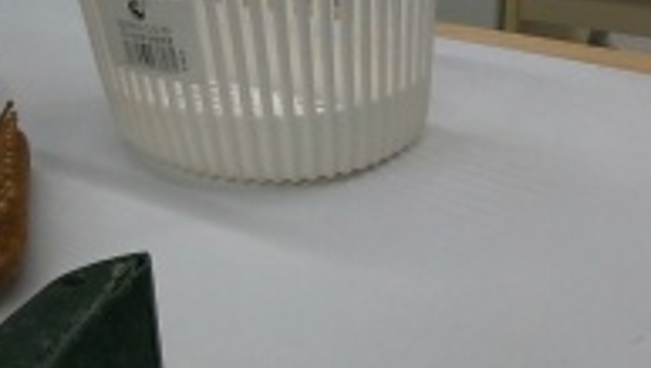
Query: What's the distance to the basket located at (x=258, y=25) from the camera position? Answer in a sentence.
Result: The camera sees the basket located at (x=258, y=25) at a depth of 26.1 centimetres.
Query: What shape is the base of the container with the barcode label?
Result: Round
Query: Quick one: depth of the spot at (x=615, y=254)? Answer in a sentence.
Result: The spot at (x=615, y=254) sits 23.8 centimetres from the camera.
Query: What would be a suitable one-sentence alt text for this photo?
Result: A white ribbed plastic container with a barcode label stands on a pale tabletop, with parts of a brown textured object and a dark green object at the left.
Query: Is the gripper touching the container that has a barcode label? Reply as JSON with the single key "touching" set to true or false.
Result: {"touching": false}
